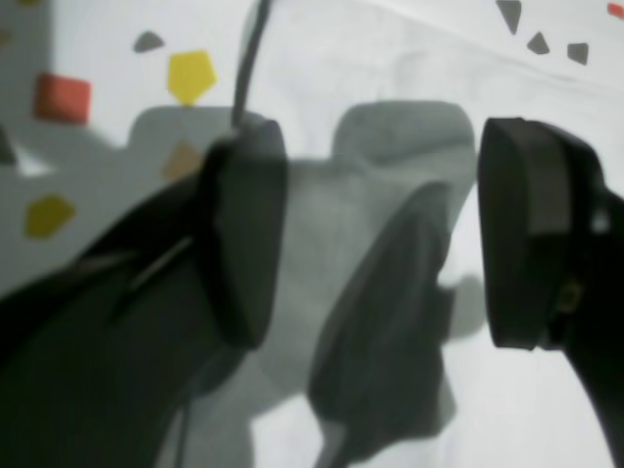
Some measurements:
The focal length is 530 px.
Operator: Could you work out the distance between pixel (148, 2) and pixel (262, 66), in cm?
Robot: About 3 centimetres
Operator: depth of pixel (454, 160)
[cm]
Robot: About 13 centimetres
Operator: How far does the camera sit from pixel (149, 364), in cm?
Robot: About 8 centimetres
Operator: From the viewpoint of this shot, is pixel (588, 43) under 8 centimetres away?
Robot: No
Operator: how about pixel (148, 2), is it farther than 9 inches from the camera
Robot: No
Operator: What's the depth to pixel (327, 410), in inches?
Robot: About 5 inches
